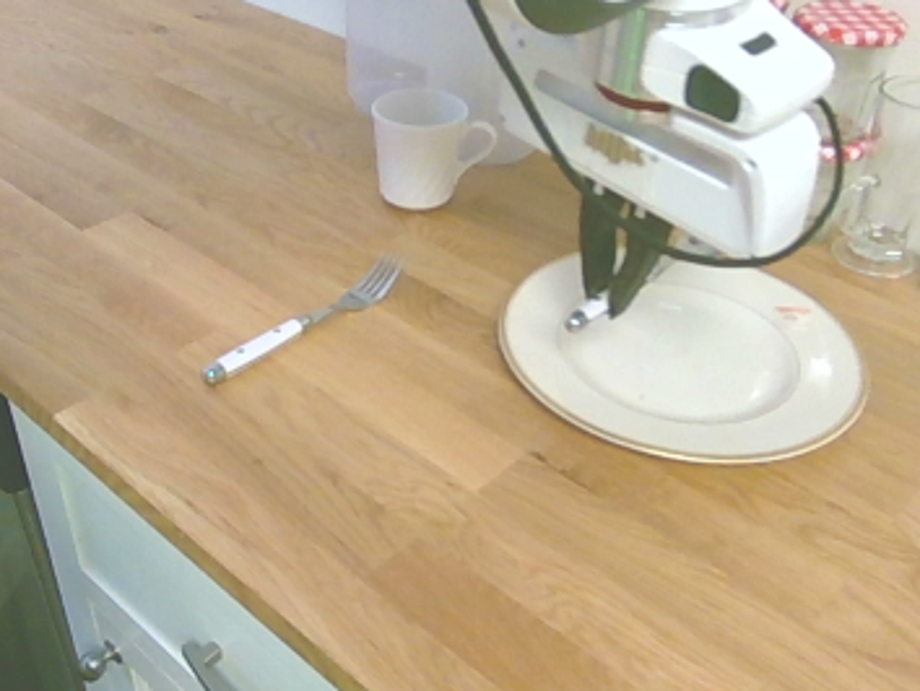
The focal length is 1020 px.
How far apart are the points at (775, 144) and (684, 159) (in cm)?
5.5
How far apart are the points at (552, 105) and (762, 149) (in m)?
0.14
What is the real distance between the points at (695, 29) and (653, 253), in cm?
16.1
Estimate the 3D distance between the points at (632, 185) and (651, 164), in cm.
2.0
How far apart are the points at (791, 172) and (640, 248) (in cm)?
11.4
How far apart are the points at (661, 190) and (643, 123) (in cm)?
3.8
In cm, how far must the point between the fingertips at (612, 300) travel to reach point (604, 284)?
1.4
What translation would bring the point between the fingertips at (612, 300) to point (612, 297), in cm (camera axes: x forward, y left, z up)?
-1.8, 0.4, 0.0
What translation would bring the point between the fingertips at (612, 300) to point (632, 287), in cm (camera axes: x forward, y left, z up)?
-2.6, -0.7, 0.6
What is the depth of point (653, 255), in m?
0.62
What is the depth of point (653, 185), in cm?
56.4
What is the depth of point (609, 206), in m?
0.61
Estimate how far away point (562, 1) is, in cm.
41.8
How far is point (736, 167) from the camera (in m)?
0.51
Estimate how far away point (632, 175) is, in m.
0.57
